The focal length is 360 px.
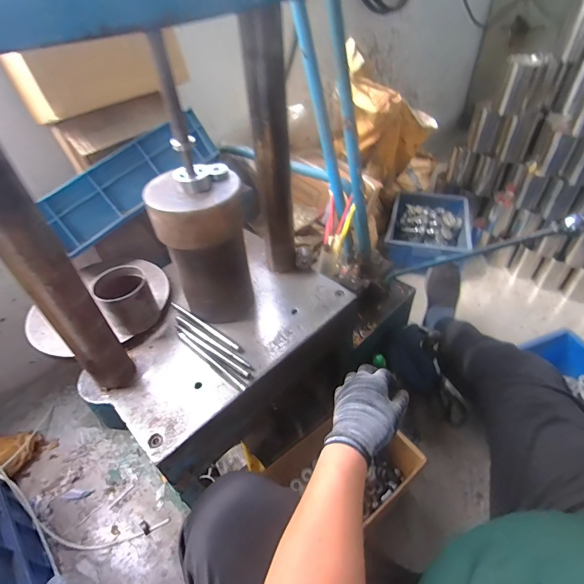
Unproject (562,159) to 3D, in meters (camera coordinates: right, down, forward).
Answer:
(0.823, -0.404, 1.098)

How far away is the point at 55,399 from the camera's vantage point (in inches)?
43.37

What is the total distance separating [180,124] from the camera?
1.629ft

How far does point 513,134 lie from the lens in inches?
50.99

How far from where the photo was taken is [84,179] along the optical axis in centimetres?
72.9

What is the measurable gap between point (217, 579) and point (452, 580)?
9.58 inches

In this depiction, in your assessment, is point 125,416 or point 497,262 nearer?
point 125,416

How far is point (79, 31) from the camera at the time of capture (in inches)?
12.18

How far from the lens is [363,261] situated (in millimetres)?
868

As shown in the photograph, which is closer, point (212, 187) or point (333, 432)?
point (333, 432)

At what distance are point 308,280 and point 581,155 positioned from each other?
3.056ft

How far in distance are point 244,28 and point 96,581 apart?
107.3 cm

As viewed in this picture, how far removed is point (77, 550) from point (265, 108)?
0.997m

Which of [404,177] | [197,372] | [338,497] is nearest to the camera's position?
[338,497]

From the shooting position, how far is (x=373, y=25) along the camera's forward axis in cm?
146.4

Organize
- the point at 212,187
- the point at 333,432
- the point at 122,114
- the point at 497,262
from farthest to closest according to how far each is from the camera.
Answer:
the point at 497,262 > the point at 122,114 > the point at 212,187 > the point at 333,432

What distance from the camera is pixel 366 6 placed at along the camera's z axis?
137.2 cm

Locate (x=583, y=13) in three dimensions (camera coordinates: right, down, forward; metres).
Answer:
(0.910, -0.869, 1.127)

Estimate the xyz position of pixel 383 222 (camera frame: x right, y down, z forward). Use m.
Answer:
(0.399, -0.305, 1.575)

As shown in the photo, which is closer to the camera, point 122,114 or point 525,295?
point 122,114

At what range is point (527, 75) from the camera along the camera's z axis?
3.937ft

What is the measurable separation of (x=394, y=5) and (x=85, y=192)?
1.364 meters

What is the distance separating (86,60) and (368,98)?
2.615ft
